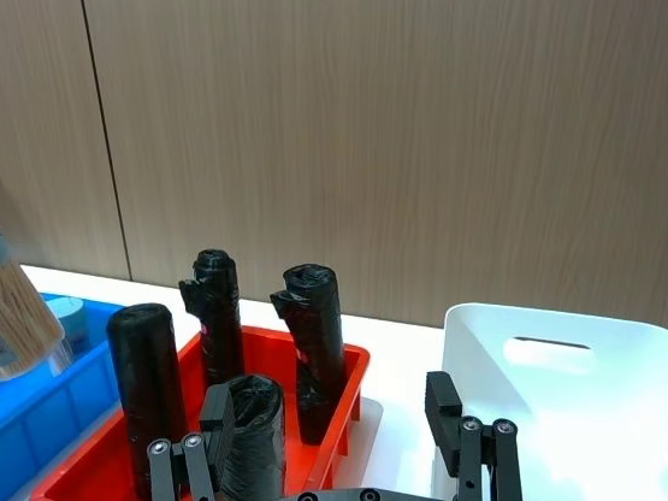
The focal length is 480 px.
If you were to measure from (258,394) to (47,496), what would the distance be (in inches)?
6.81

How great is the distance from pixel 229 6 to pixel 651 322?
61.7 centimetres

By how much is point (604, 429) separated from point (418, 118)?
1.196 ft

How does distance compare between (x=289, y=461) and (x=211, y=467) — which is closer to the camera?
(x=211, y=467)

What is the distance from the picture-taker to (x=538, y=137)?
51.6 centimetres

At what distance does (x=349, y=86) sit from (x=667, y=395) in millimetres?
433

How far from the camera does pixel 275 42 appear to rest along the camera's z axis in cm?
55.3

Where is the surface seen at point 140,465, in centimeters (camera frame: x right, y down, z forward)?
(-14.9, 16.5, 35.8)

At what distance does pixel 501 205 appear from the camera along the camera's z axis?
55.4 cm

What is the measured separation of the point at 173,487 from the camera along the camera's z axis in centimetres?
12.4

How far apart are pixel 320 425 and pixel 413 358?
0.185m

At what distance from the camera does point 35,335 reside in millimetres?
260

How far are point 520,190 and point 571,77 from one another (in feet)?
0.414

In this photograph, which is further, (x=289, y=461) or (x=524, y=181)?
(x=524, y=181)

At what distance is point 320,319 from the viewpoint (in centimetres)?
39.1

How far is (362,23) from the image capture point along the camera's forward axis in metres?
0.520

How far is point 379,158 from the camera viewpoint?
57.1cm

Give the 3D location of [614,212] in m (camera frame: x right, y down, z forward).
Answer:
(0.306, -0.042, 0.524)

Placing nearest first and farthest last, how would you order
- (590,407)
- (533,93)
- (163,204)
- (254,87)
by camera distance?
(590,407) < (533,93) < (254,87) < (163,204)

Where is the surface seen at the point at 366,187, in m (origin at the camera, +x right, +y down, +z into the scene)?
(0.040, -0.079, 0.589)

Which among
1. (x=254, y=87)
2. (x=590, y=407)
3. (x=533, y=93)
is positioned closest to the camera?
(x=590, y=407)

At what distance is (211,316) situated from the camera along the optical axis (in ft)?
1.431

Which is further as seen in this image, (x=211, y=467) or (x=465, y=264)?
(x=465, y=264)
